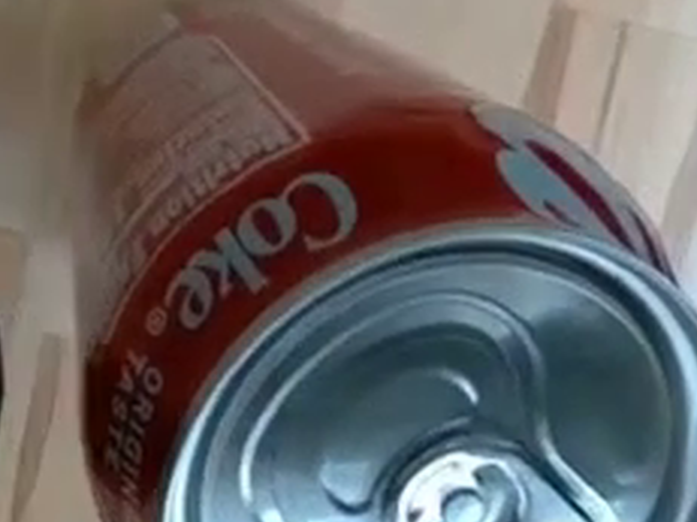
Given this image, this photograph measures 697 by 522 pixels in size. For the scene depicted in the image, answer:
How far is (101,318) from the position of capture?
9.1 cm

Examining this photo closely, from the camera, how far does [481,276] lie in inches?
3.22

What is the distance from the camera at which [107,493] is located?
0.088 m

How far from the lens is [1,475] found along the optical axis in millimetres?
210

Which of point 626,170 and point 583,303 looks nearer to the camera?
point 583,303

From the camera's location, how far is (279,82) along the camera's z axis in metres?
0.107

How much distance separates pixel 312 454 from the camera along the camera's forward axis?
85 millimetres

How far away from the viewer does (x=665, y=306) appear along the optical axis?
87 millimetres

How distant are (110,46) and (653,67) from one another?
4.65 inches

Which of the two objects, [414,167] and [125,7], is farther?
[125,7]

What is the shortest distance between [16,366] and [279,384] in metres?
0.138

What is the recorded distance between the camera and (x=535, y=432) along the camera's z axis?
0.090 meters

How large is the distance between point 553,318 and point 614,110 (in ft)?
0.473

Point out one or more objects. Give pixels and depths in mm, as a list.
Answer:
- Coke can (390, 417): 86 mm

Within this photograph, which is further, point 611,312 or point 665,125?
point 665,125

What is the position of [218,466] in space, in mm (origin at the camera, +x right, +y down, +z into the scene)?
(-11, 17, 81)

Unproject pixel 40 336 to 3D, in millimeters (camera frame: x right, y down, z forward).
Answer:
(-64, 16, 201)
